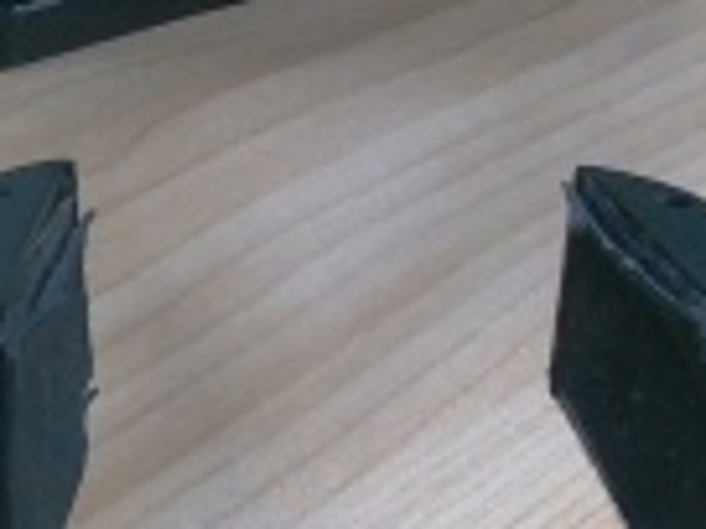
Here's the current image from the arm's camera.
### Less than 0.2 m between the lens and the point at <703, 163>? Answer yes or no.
no

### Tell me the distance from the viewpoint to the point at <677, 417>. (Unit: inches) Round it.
4 in

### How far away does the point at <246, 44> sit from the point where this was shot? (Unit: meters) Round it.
0.22 m

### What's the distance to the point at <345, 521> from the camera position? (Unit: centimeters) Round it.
16 cm

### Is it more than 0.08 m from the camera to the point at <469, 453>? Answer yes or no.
yes

